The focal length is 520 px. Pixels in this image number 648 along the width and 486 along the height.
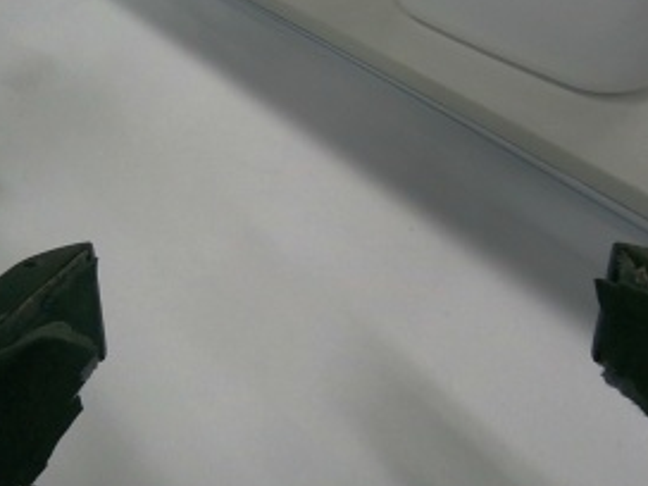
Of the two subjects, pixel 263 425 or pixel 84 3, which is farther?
pixel 84 3

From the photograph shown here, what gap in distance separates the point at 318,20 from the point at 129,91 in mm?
94

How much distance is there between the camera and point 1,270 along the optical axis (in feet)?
0.622

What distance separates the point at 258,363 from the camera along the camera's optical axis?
0.534 ft

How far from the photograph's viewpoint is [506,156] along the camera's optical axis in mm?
197

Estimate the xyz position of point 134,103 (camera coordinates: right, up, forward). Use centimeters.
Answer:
(-8.8, 6.5, 23.4)

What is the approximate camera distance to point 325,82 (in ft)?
0.751

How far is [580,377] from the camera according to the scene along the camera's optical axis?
152 mm

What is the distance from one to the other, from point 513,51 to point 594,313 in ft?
0.323

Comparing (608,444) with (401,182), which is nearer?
(608,444)

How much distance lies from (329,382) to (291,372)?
0.040 ft

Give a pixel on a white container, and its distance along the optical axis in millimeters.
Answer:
[570,3], 164 millimeters

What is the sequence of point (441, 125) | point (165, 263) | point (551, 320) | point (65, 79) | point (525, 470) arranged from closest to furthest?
1. point (525, 470)
2. point (551, 320)
3. point (165, 263)
4. point (441, 125)
5. point (65, 79)

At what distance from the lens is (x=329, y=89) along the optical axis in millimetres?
226

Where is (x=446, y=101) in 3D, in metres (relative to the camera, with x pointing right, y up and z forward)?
(0.047, 0.055, 0.201)

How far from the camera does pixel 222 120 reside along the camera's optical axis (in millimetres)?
222

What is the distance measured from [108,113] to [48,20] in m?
0.096

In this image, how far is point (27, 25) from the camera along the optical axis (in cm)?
27.7
